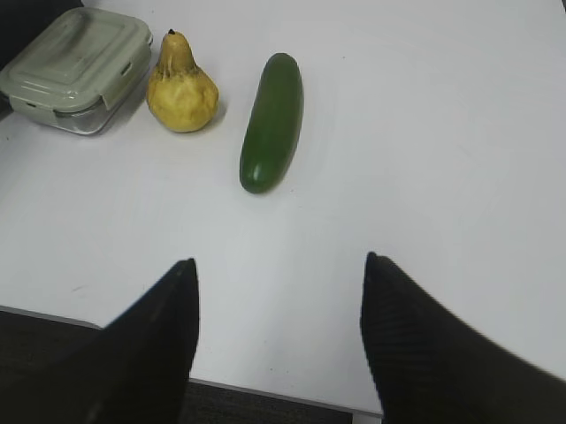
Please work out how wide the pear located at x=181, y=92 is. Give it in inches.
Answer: roughly 2.3 in
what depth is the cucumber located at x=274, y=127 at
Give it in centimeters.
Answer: roughly 38.9 cm
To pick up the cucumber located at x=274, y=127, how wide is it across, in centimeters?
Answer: roughly 4.7 cm
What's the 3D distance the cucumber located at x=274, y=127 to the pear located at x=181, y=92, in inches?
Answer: roughly 3.5 in
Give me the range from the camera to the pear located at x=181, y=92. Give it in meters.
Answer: roughly 0.390 m
